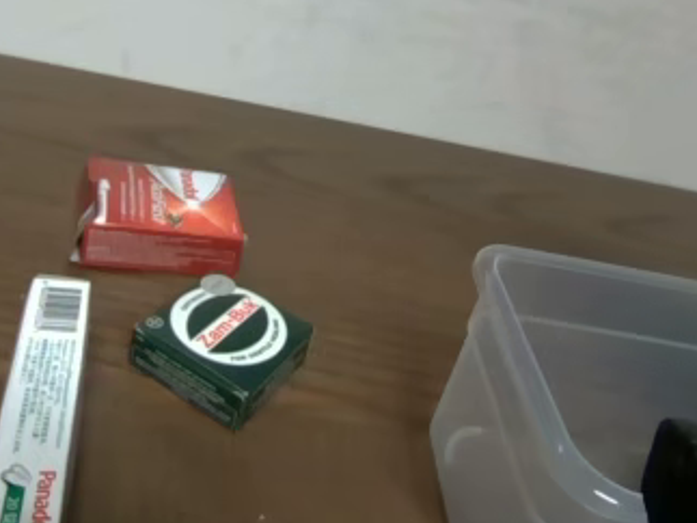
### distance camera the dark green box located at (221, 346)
31.9 cm

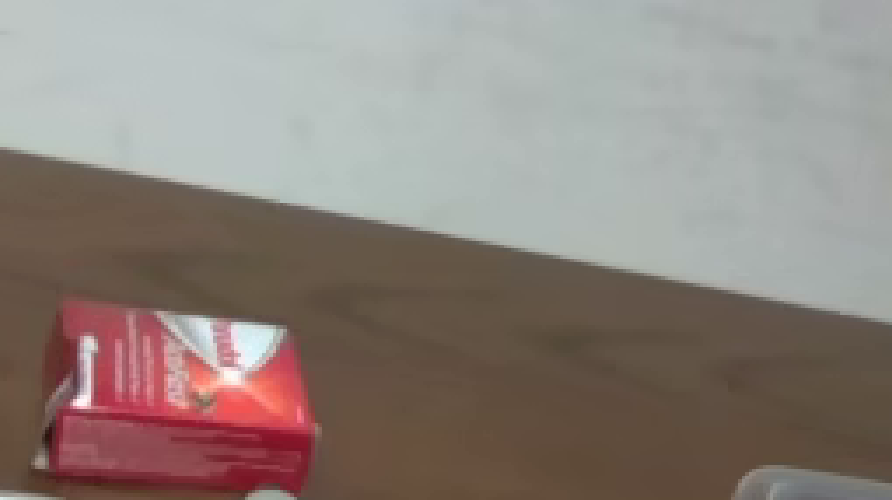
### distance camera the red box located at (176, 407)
37.8 cm

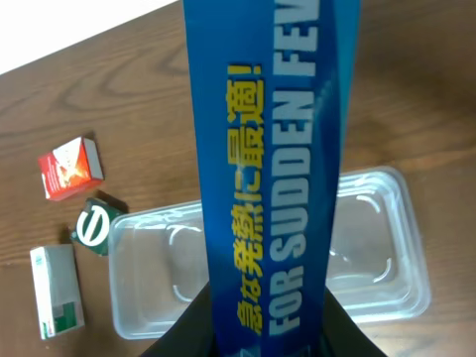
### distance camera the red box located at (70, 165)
46.9 cm

